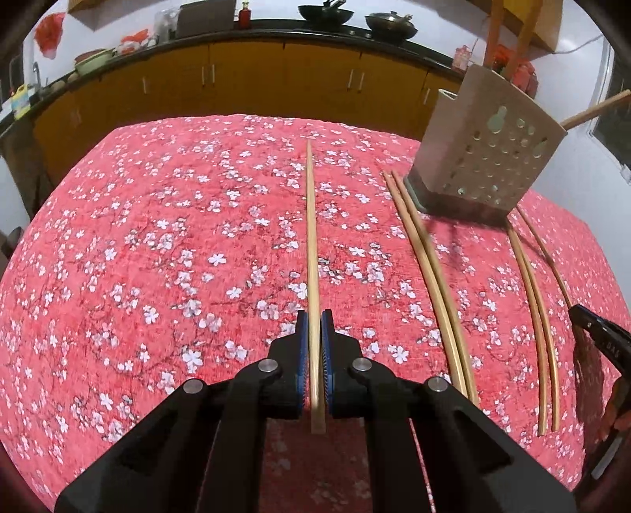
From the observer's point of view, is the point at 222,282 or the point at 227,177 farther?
the point at 227,177

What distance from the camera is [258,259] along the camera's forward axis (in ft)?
0.489

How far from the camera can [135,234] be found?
146 millimetres

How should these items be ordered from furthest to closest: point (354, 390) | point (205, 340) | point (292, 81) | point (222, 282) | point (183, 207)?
point (292, 81), point (183, 207), point (222, 282), point (205, 340), point (354, 390)

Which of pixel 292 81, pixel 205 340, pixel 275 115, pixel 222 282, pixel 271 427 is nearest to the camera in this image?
pixel 271 427

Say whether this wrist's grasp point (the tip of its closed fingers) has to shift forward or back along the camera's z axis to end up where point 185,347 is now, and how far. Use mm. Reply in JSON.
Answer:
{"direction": "back", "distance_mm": 22}

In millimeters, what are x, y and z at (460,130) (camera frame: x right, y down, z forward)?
(107, -93, 139)

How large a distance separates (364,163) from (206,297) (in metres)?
0.199

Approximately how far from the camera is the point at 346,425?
97 millimetres

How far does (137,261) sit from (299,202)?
0.129 m

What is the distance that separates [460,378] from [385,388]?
0.091 meters

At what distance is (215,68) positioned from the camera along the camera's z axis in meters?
0.865

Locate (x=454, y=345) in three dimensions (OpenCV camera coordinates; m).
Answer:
(0.086, 0.055, 0.125)

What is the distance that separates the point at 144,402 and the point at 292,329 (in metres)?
0.093

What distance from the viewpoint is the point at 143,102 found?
0.913 m

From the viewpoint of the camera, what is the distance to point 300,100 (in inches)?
42.25

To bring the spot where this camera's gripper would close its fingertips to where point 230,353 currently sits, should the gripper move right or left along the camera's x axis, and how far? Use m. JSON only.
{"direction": "left", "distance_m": 0.043}

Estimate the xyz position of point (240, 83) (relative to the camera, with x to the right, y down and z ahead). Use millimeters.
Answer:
(-375, -869, 958)

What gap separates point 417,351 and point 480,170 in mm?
158

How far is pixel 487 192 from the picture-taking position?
183mm

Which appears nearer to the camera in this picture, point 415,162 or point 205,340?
point 205,340

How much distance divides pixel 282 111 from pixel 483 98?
4.053 ft

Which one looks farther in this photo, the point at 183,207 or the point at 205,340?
the point at 183,207

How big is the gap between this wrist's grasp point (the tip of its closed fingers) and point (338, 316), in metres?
0.014

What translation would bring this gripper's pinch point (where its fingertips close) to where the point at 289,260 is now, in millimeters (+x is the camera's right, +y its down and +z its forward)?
(-16, -32, 22)

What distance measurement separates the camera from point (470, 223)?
209 mm

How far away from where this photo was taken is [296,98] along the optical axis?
106.3cm
